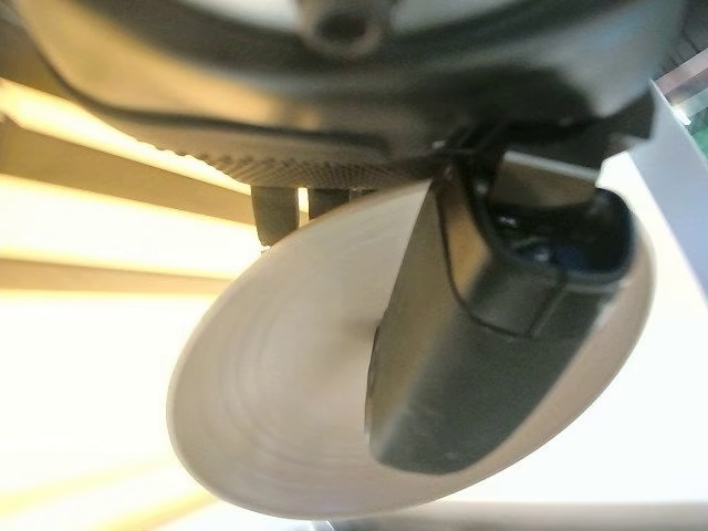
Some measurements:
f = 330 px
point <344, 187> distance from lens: 3.2 inches
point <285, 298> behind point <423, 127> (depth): 2.3 inches
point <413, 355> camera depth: 2.7 inches
